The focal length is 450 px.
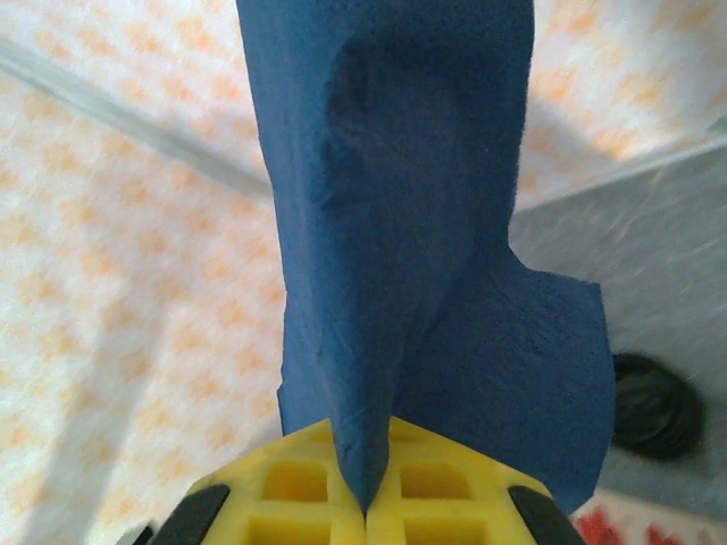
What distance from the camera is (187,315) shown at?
0.820m

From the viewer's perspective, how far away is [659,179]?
53.4 cm

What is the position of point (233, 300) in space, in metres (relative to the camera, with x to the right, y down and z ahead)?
(-0.264, 0.062, 0.871)

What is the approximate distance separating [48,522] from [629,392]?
2.647 ft

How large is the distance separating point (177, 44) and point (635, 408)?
2.340ft

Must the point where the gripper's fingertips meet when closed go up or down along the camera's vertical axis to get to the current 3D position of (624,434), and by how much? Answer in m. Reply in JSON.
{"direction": "down", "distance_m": 0.115}

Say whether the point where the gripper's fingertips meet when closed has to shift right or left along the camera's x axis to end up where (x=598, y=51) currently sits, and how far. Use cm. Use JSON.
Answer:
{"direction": "right", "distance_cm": 24.1}

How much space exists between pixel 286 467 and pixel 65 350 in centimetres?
79.7

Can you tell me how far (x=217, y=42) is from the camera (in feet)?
1.954

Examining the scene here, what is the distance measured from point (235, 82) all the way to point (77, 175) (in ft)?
1.102

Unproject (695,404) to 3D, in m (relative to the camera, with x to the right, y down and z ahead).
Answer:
(0.288, 0.120, 0.387)

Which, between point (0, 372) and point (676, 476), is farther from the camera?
point (0, 372)

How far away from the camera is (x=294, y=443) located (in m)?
0.076

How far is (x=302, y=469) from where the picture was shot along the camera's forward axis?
0.233 ft

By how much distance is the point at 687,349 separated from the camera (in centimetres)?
43.4

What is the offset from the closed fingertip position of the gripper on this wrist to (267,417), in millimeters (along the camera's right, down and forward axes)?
(-198, 257, 777)

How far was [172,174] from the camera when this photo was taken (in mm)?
842

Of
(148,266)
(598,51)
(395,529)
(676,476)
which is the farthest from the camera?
(148,266)

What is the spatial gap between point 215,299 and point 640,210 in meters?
0.713

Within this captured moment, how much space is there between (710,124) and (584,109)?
0.445 feet

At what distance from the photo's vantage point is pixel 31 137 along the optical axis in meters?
0.725

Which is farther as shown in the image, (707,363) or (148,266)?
(148,266)

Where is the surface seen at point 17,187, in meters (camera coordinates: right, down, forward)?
(-0.562, -0.130, 0.704)

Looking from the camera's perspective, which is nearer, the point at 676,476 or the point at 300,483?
the point at 300,483

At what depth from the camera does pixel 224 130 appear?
2.568 feet

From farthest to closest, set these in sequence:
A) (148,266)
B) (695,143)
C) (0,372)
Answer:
(148,266) → (0,372) → (695,143)

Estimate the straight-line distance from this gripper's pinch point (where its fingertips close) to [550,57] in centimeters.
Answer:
51.5
